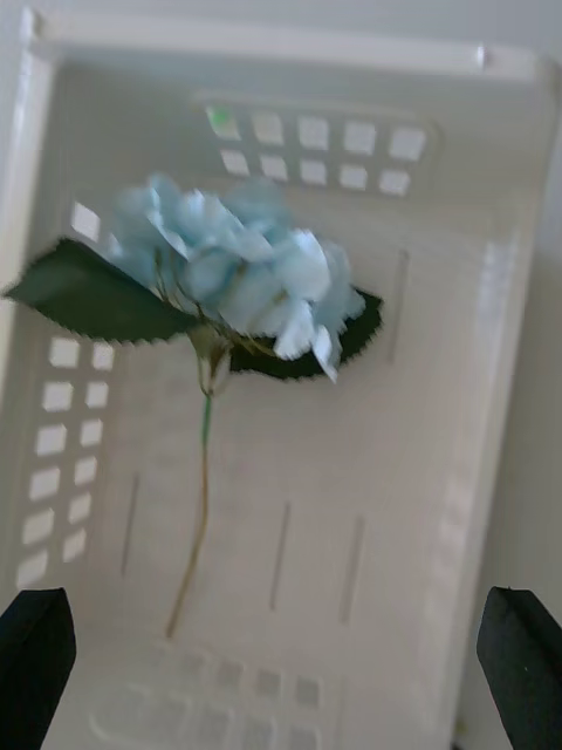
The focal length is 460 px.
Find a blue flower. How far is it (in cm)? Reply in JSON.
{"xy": [246, 259], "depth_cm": 22.2}
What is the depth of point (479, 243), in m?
0.30
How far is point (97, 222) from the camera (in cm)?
26.9
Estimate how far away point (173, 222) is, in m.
0.22
